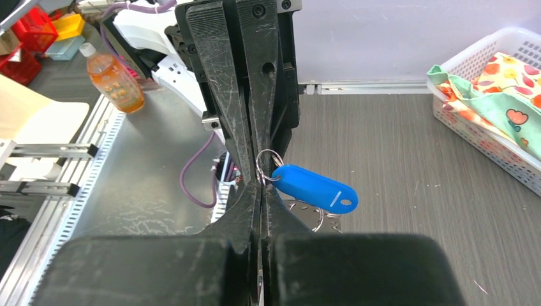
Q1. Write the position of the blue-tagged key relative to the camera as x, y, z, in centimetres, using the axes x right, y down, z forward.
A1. (2.9, 1.9, 13.9)

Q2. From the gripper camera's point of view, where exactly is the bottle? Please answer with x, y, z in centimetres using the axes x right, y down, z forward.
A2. (-38.9, -18.8, 70.4)

